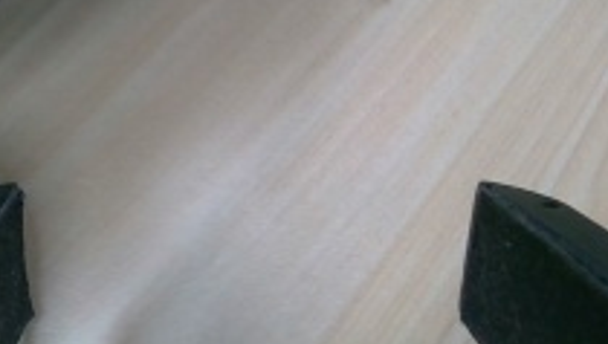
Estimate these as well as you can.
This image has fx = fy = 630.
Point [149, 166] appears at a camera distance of 158mm.
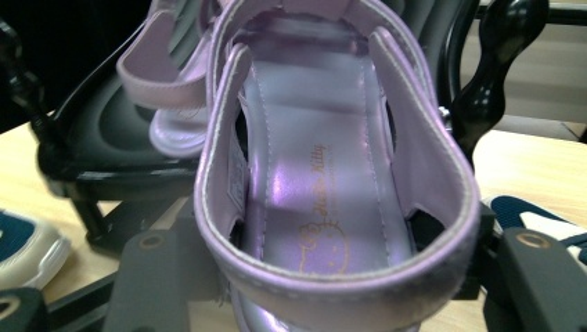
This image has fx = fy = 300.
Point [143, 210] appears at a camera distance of 285mm.
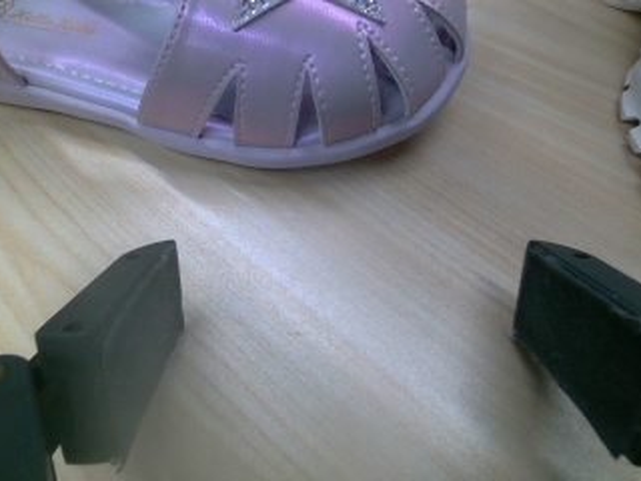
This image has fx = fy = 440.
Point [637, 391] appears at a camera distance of 63mm.
